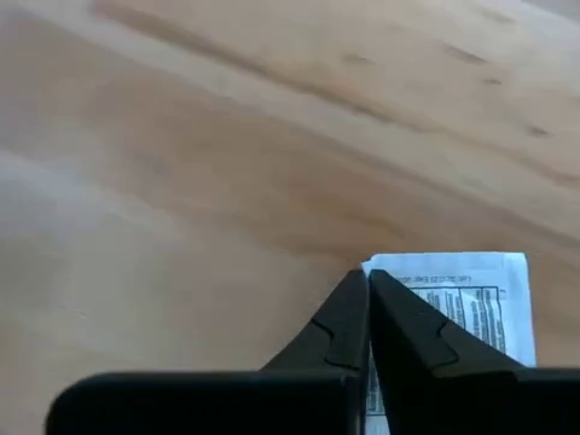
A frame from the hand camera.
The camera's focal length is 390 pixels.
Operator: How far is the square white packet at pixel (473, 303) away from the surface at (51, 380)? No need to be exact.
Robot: Approximately 0.13 m
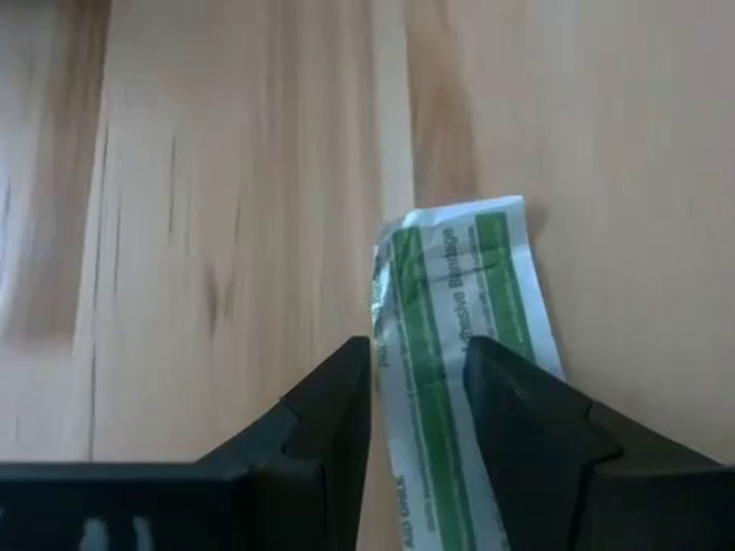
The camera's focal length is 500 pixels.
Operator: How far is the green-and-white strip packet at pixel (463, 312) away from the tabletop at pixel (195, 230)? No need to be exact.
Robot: Approximately 0.06 m
